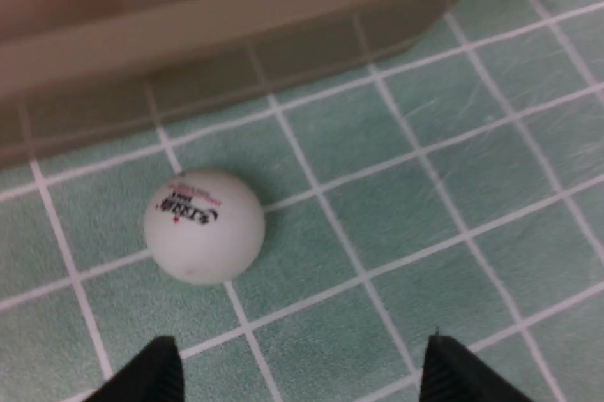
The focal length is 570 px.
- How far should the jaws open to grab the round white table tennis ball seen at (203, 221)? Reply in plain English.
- Probably around 39 mm.
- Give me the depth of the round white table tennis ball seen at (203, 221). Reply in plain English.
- Roughly 178 mm.
